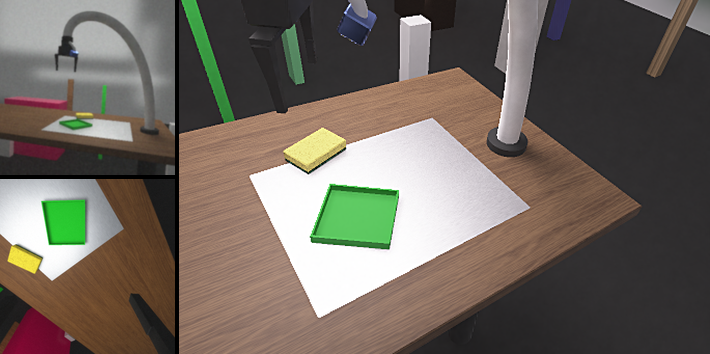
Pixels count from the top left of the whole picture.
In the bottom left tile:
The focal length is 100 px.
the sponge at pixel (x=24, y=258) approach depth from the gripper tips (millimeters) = 259
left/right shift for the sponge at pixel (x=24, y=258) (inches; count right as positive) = -8
